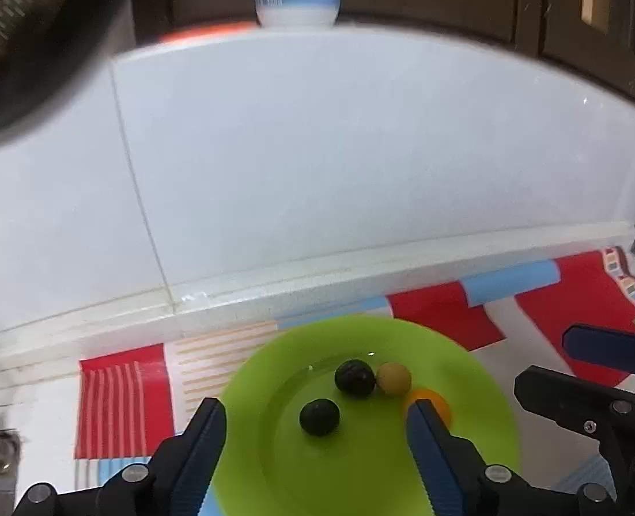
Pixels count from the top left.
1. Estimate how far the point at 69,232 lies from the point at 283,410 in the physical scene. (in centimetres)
They're about 21.2 cm apart.
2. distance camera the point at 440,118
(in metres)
Maybe 0.258 m.
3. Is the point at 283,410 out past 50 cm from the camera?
Nope.
